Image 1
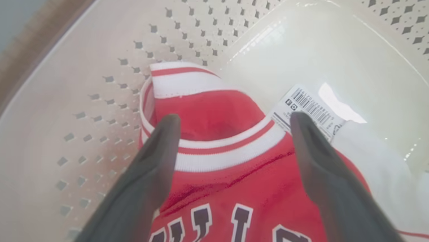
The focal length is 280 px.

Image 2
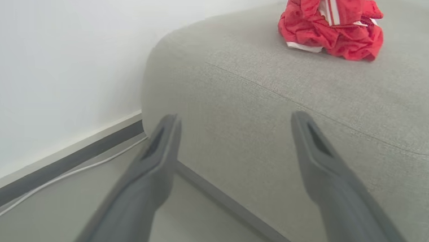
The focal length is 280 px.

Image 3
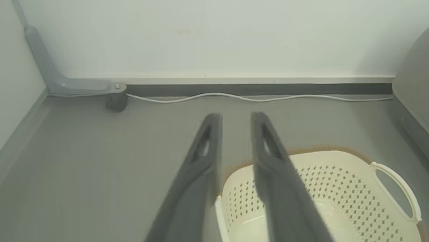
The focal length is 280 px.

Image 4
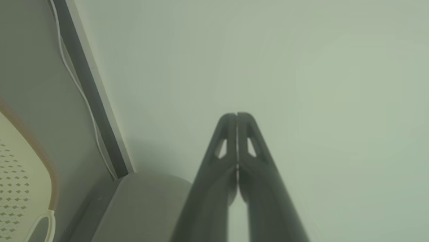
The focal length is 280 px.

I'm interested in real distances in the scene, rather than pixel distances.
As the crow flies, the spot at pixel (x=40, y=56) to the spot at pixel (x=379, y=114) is 0.911 meters.
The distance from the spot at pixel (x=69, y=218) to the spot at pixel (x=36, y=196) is 0.313 meters.
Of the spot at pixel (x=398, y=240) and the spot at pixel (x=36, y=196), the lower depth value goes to the spot at pixel (x=36, y=196).
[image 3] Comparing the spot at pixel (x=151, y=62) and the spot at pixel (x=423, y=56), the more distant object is the spot at pixel (x=151, y=62).
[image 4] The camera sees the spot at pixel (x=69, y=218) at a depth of 0.787 meters.
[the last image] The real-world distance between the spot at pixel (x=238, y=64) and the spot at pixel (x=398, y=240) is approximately 0.960 meters.
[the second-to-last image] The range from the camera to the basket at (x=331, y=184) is 0.553 meters.
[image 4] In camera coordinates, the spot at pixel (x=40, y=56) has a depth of 0.687 meters.
